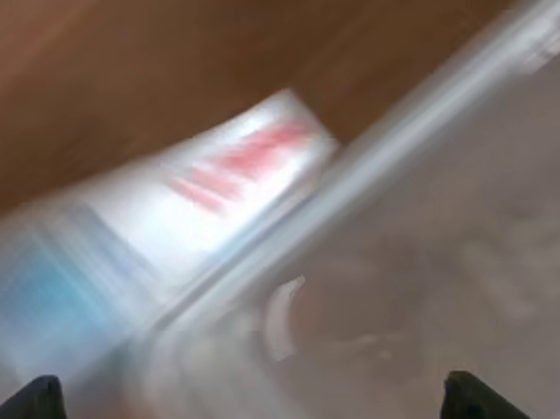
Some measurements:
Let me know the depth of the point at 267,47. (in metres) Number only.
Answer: 0.28
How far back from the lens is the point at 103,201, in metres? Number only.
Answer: 0.29
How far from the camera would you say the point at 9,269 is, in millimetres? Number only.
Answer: 295
